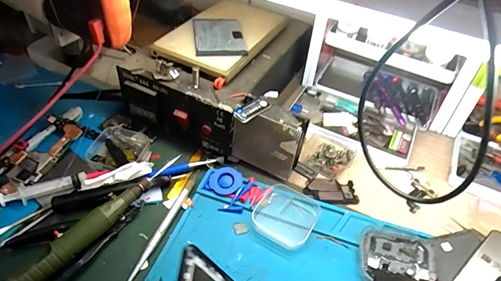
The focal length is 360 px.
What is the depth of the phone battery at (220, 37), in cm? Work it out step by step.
Endpoints: (194, 37), (243, 37)
Physical size ~ 6.5 cm
Apparent size = 243 - 194 = 49 px
Depth = focal length * physical size / apparent size = 360 * 6.5 / 49 = 47.8 cm
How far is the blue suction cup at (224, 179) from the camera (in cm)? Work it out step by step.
Endpoints: (208, 181), (243, 181)
Physical size ~ 4.1 cm
Apparent size = 243 - 208 = 35 px
Depth = focal length * physical size / apparent size = 360 * 4.1 / 35 = 42.2 cm
